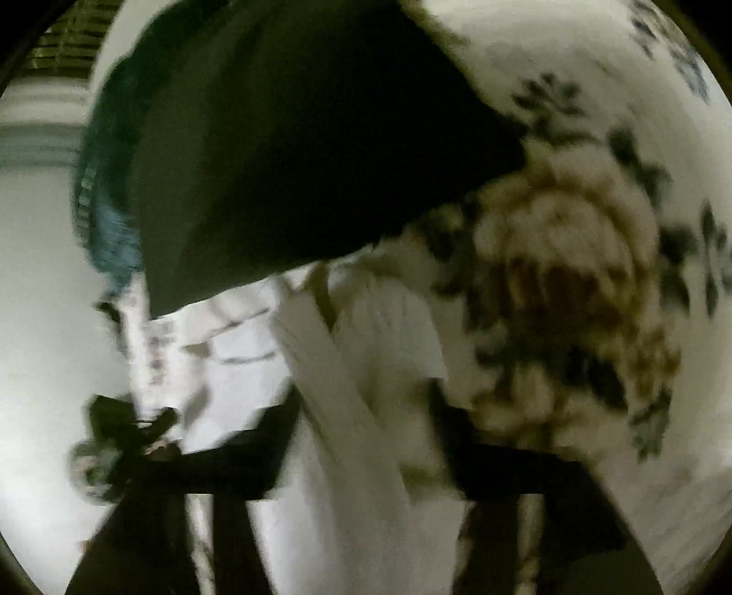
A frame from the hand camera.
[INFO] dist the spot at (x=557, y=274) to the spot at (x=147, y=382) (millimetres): 835
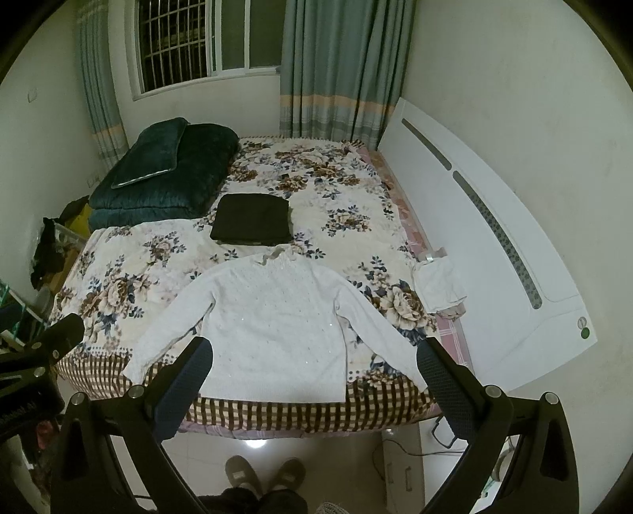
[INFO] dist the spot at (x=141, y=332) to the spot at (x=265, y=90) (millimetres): 1829
